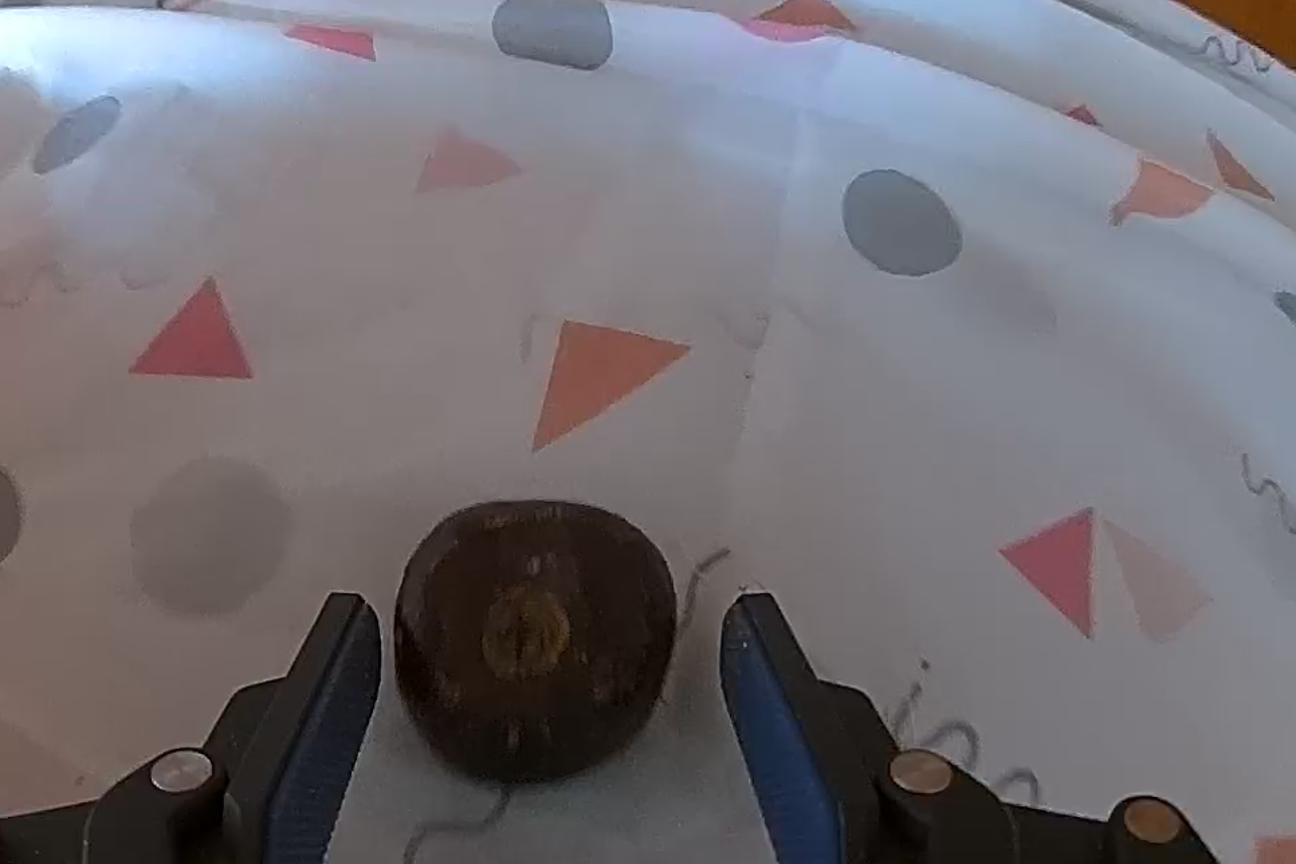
Between saying the patterned white cloth at (1128, 420) is on the photo's right and saying it is on the photo's left, which is the mistake, the first or the second?
The second.
Someone facing the camera is told to glance toward the patterned white cloth at (1128, 420). With 12 o'clock straight ahead, should they glance nearer 9 o'clock or 3 o'clock?
9 o'clock.
